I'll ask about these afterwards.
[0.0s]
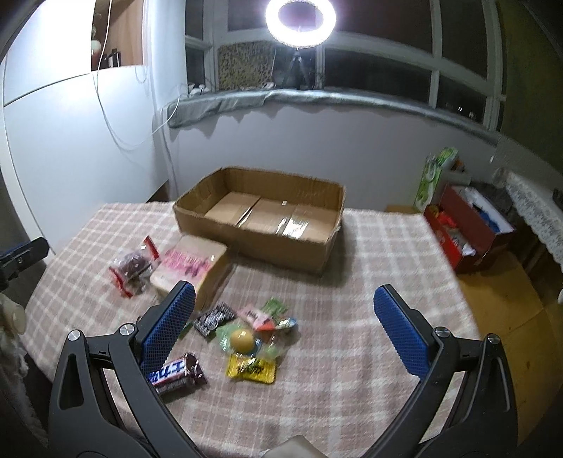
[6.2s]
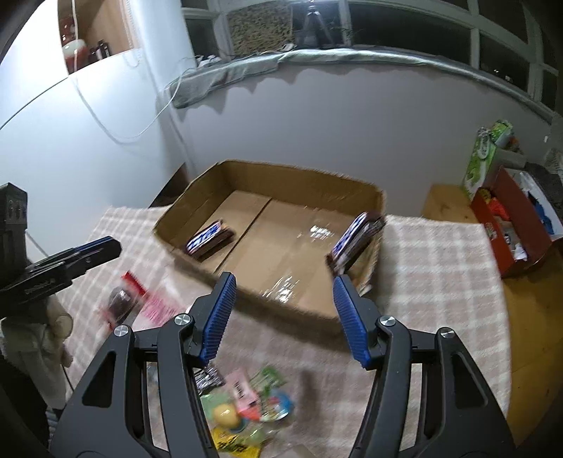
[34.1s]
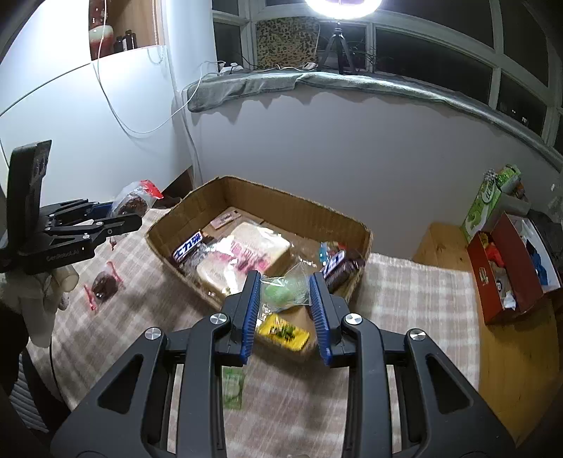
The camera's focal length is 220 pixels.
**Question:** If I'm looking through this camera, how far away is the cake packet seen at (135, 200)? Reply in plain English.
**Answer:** The cake packet seen at (135, 200) lies at roughly 192 millimeters from the camera.

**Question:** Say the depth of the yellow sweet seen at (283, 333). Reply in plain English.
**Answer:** The yellow sweet seen at (283, 333) appears at a camera distance of 203 millimeters.

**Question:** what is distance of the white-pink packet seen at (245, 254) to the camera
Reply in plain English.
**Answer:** Seen from the camera, the white-pink packet seen at (245, 254) lies at a depth of 253 millimeters.

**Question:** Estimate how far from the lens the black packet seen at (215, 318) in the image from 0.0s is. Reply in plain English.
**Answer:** Seen from the camera, the black packet seen at (215, 318) in the image from 0.0s lies at a depth of 227 millimeters.

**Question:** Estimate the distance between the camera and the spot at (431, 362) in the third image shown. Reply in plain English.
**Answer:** Seen from the camera, the spot at (431, 362) in the third image shown lies at a depth of 50 millimeters.

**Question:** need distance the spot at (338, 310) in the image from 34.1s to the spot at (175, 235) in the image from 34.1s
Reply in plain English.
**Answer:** The spot at (338, 310) in the image from 34.1s and the spot at (175, 235) in the image from 34.1s are 287 millimeters apart.

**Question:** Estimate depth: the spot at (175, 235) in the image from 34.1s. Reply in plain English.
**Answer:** The spot at (175, 235) in the image from 34.1s sits 303 millimeters from the camera.

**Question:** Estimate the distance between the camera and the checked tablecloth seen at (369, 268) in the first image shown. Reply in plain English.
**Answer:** The camera sees the checked tablecloth seen at (369, 268) in the first image shown at a depth of 300 millimeters.

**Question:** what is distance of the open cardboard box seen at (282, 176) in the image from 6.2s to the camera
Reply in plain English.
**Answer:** Along the camera's viewing axis, the open cardboard box seen at (282, 176) in the image from 6.2s is 303 millimeters out.

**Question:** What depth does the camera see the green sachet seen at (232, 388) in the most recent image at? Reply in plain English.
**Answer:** The image puts the green sachet seen at (232, 388) in the most recent image at a depth of 169 millimeters.

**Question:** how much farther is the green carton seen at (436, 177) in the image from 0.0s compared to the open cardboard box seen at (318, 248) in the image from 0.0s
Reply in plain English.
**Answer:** The camera's distance to the green carton seen at (436, 177) in the image from 0.0s is greater than its distance to the open cardboard box seen at (318, 248) in the image from 0.0s by 420 millimeters.

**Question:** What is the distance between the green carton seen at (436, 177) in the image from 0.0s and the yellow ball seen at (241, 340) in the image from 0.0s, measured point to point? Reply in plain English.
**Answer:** Between the green carton seen at (436, 177) in the image from 0.0s and the yellow ball seen at (241, 340) in the image from 0.0s, the distance is 856 millimeters.

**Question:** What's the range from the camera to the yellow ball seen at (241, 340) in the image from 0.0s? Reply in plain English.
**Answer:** The camera depth at the yellow ball seen at (241, 340) in the image from 0.0s is 202 millimeters.

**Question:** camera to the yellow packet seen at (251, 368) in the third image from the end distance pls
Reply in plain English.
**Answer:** Looking through the camera, the yellow packet seen at (251, 368) in the third image from the end is about 181 millimeters away.

